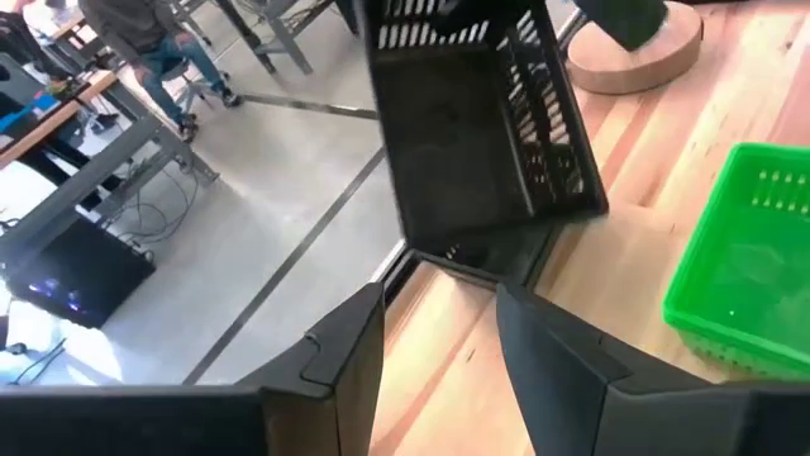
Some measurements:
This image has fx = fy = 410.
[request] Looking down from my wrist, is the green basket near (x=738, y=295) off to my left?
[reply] No.
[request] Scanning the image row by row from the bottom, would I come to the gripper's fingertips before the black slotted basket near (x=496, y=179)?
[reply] Yes.
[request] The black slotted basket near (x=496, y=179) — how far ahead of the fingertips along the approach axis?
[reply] 6.4 inches.
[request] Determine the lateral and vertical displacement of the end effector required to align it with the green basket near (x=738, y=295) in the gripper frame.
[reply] 9.2 inches to the right; 3.6 inches down.
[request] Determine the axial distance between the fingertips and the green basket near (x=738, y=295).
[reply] 6.7 inches.
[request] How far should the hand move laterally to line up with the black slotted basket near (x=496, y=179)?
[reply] 1.8 inches to the right.
